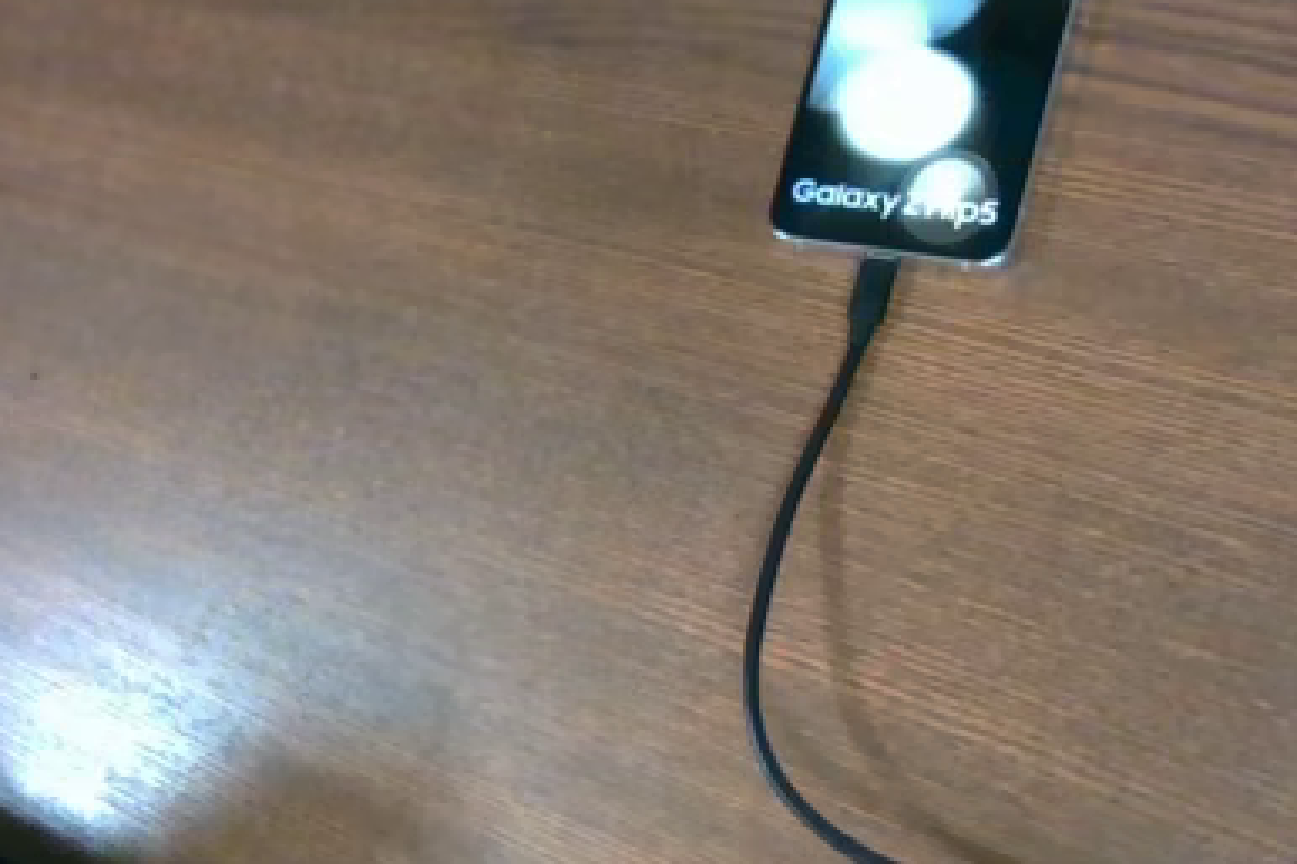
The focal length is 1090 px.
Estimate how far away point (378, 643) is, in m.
0.345
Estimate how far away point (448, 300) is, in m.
0.356
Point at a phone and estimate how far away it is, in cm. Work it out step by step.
Pixel: (952, 11)
Edges: (815, 58), (1042, 119)
Apparent span = sqrt((1042 - 815)**2 + (119 - 58)**2) = 235 px
Actual span ~ 7.0 cm
Depth = focal length * actual span / apparent span = 1090 * 7.0 / 235 = 32.5 cm
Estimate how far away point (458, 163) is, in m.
0.363
